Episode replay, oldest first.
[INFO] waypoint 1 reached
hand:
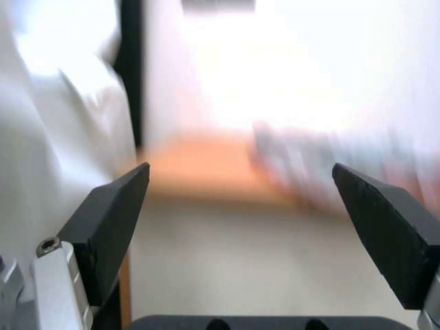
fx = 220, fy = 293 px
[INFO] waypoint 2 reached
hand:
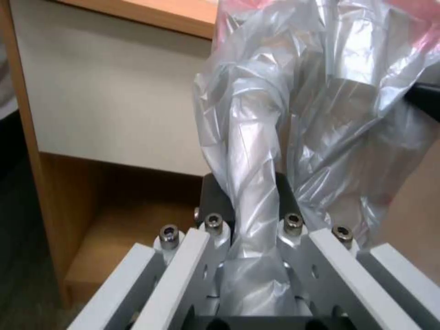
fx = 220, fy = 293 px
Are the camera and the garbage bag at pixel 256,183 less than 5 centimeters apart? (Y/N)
N
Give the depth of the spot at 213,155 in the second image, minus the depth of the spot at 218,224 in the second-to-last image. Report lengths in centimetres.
-13.3
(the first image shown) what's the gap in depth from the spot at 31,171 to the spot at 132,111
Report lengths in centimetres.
29.8
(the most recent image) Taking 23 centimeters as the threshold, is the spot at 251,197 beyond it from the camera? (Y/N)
N
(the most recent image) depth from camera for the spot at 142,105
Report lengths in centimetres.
28.8
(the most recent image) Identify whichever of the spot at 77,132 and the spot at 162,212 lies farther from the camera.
spot at 162,212
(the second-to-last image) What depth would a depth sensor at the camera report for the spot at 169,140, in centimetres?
57.3
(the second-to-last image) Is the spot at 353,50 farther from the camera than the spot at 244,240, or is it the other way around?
spot at 353,50
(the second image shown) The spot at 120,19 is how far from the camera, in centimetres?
24.5
